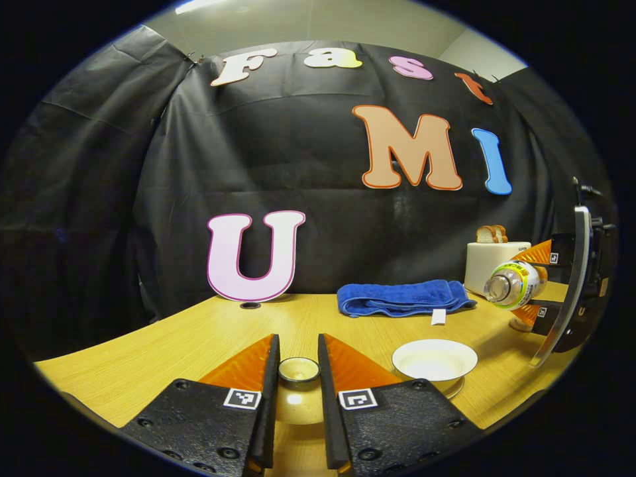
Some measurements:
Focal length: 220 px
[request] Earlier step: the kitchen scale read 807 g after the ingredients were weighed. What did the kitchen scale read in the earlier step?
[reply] It read 807 g.
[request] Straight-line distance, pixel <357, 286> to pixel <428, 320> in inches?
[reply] Roughly 9.8 inches.
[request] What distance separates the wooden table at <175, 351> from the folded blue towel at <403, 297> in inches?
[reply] approx 20.2 inches
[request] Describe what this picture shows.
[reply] A gripper's two jaws reach over a table with bowls, a folded blue cloth, a toaster with bread and a second gripper holding a bottle or can, with colourful letters on a black backdrop behind.
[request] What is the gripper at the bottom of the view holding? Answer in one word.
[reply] Nothing
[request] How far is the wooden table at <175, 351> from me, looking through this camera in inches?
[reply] I'd say 8.6 inches.
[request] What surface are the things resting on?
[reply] They are on a light wooden table.
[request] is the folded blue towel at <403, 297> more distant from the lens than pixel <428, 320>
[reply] yes
